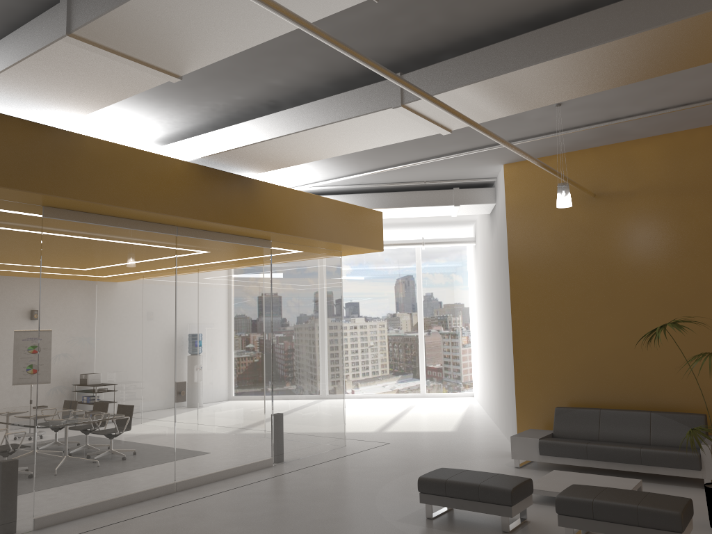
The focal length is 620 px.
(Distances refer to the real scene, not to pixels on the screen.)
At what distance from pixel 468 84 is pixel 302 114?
194 centimetres

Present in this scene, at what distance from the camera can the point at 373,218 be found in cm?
1063

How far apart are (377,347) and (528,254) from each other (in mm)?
8904

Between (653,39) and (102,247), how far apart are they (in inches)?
230

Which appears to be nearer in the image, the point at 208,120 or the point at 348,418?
the point at 208,120

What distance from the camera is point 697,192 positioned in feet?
27.0

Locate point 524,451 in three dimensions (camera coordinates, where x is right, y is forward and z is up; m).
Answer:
(2.27, 8.29, -2.48)

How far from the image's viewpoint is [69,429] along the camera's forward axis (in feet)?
21.4

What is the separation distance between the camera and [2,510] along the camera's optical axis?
5913mm

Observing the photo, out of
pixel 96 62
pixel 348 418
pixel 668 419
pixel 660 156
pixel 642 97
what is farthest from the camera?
pixel 348 418

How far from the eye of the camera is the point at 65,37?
14.8 ft

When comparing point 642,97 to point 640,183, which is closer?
point 642,97

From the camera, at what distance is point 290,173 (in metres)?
10.1

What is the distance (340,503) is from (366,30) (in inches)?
194

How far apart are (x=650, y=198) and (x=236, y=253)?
5.82 metres

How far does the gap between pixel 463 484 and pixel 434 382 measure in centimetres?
1170

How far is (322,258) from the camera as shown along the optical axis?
402 inches

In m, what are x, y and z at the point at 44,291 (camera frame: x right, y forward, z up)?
(-3.25, 6.42, -0.26)

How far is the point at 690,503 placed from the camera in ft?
16.9

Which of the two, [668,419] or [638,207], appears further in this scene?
[638,207]

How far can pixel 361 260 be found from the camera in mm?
18123

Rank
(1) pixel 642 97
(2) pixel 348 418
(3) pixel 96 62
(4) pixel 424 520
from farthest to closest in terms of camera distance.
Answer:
1. (2) pixel 348 418
2. (1) pixel 642 97
3. (4) pixel 424 520
4. (3) pixel 96 62

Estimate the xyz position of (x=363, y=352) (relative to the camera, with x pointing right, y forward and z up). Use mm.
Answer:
(211, 17843, -2485)
